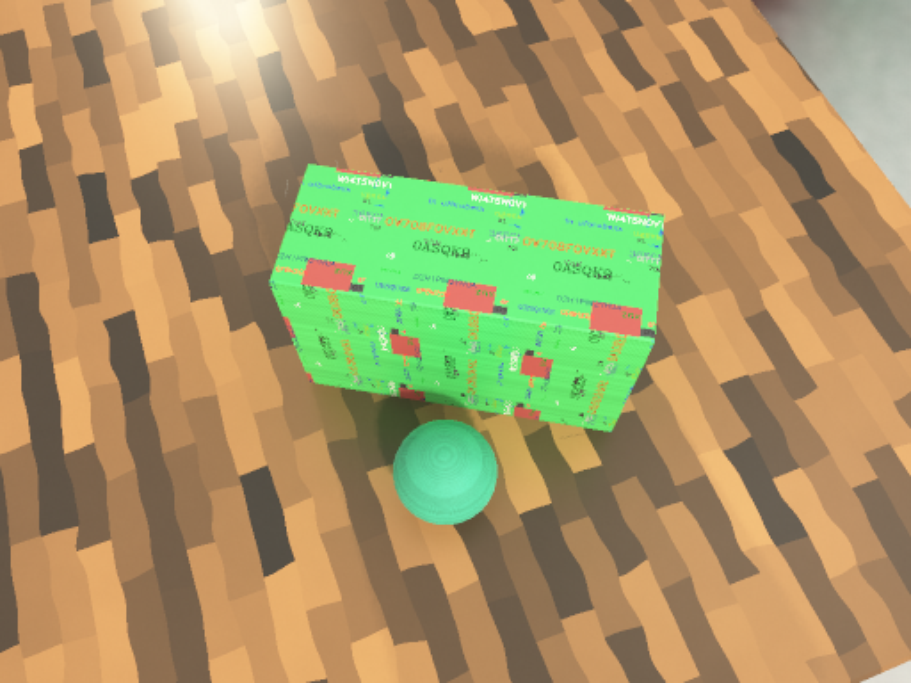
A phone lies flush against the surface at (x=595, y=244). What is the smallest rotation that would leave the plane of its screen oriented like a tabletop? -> 0 deg
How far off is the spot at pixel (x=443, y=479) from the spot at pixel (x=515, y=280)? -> 8.2 cm
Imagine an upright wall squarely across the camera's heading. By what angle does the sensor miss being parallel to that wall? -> 63 deg
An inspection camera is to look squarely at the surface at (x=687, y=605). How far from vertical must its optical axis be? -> 0 deg
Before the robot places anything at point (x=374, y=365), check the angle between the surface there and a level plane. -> 90 deg
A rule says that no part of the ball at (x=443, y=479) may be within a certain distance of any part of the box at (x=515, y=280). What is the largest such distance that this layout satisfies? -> 1.6 cm
